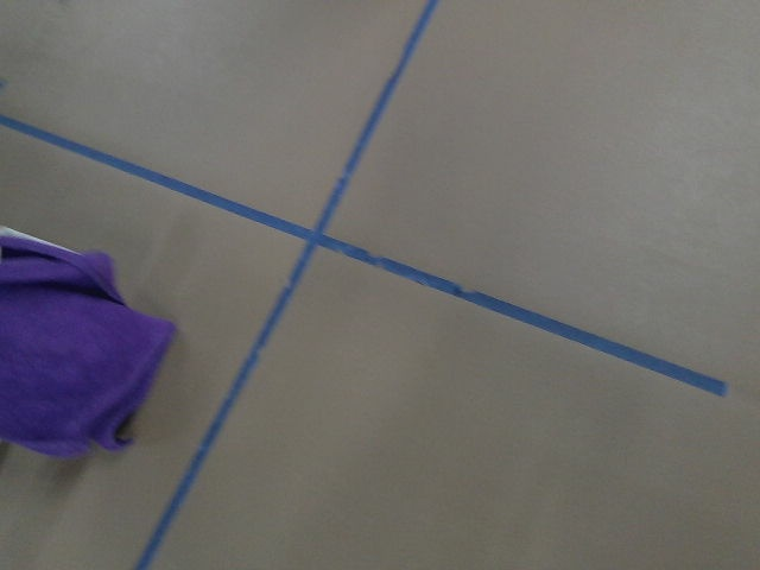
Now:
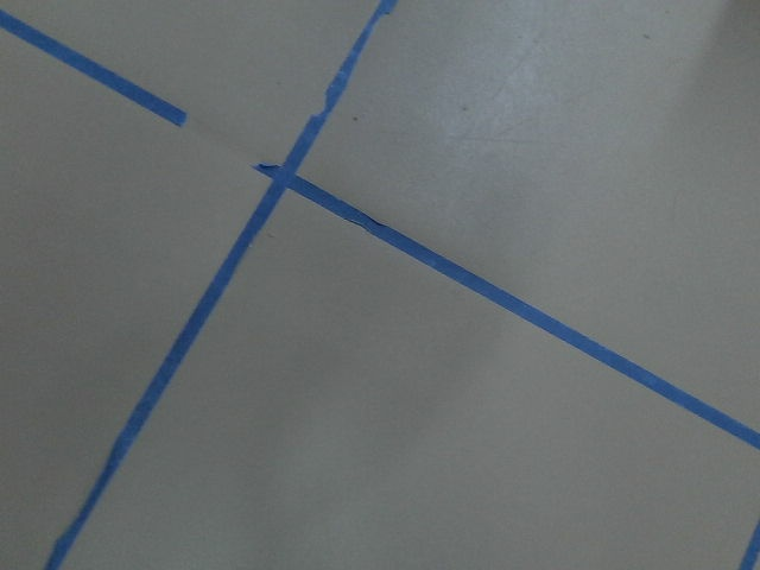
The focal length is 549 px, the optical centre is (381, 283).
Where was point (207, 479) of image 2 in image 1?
out of view
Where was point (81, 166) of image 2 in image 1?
[639, 445]
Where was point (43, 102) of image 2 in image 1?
[590, 389]
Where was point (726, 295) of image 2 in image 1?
out of view
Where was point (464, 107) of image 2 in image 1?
out of view
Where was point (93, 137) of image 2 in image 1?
[642, 415]
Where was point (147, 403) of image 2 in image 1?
out of view
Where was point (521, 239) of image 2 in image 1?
out of view
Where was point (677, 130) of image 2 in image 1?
out of view
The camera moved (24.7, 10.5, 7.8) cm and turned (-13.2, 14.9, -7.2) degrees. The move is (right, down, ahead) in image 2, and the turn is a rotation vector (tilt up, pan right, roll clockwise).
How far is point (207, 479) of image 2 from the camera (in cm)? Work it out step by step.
Match in image 1: out of view, so can't triangulate
Estimated depth ≈ 33.4 cm
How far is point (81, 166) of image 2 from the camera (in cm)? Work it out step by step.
Match in image 1: (639, 445)
Lens distortion: small
With the camera's turn undone = (639, 445) rotated by (13.2, -14.9, 7.2) degrees = (462, 326)
Parallax in x = 462 − 81 = 381 px
Pixels from centre = 462 − 381 = 81 px
Depth = (focal length × move right − pixels from centre × move ahead) / parallax = (549 × 24.7 − 81 × 7.8) / 381 = (13560.3 − 631.8) / 381 = 12928.5 / 381 = 33.9 cm
